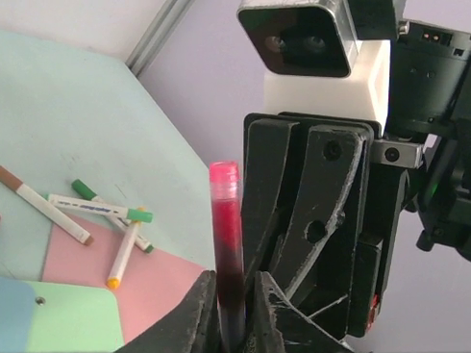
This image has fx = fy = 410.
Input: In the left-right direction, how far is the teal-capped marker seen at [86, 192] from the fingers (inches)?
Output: left: 7.2
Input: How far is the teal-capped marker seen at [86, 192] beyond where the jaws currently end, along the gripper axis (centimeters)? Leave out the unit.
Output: 26.5
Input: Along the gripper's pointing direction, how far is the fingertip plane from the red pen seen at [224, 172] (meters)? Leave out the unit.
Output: 0.010
